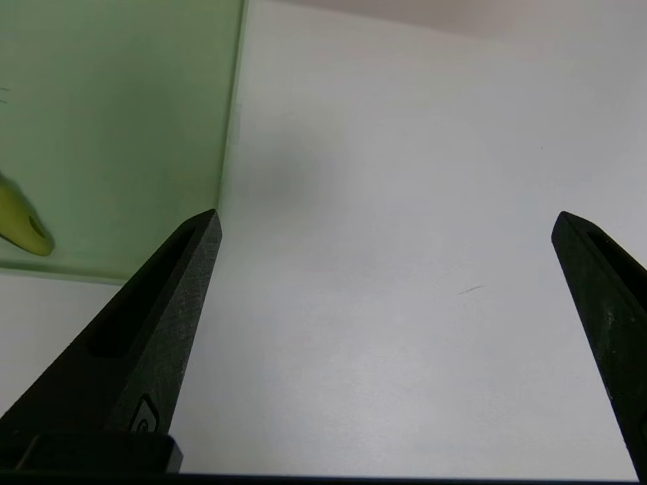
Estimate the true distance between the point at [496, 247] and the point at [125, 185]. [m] It's about 0.28 m.
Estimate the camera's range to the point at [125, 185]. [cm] Maybe 32 cm.
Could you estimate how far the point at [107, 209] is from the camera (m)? Approximately 0.32 m.
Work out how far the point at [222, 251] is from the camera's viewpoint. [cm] Around 32 cm.
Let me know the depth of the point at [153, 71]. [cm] 32 cm or so.
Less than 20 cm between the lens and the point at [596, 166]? no
